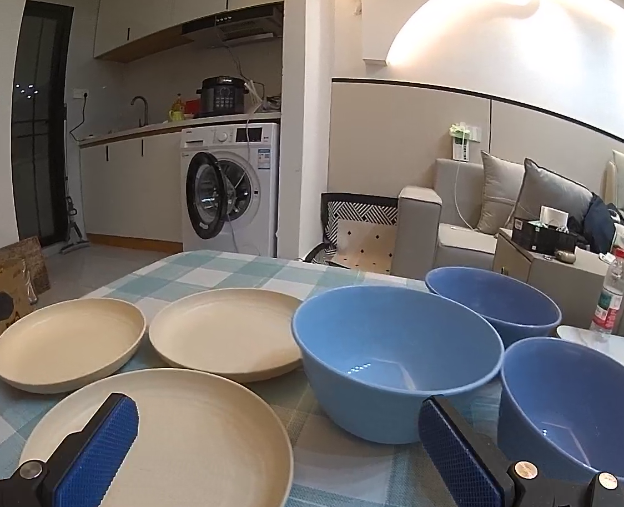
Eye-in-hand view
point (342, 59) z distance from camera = 95 in
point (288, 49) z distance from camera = 69 in
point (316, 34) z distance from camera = 74 in
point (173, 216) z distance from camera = 95 in
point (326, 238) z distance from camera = 103 in
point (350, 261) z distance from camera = 95 in
